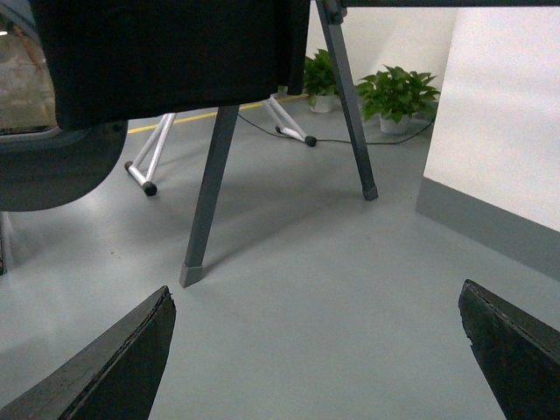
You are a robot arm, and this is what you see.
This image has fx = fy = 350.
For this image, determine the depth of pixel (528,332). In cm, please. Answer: 7.6 cm.
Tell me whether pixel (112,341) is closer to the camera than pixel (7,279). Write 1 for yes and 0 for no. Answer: 1
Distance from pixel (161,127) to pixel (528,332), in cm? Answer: 138.4 cm.
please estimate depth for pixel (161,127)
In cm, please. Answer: 131.5 cm.
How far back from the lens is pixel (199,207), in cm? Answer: 82.4 cm.
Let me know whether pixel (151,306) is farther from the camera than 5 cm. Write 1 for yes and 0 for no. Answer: 1
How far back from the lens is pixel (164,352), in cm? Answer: 9.0 cm.
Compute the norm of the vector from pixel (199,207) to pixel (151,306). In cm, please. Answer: 75.4 cm.
